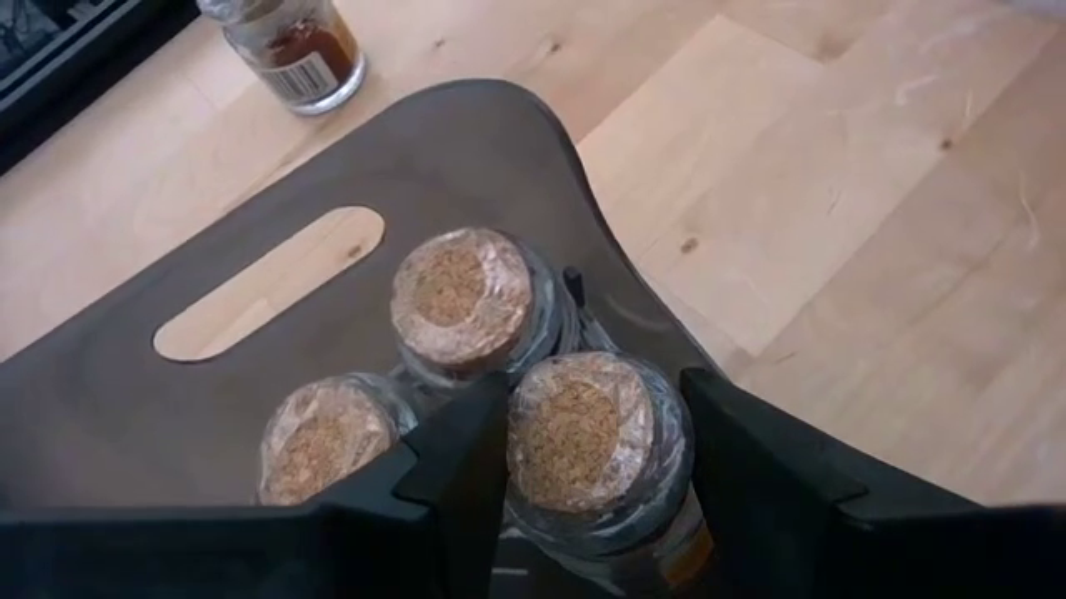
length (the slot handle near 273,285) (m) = 0.092
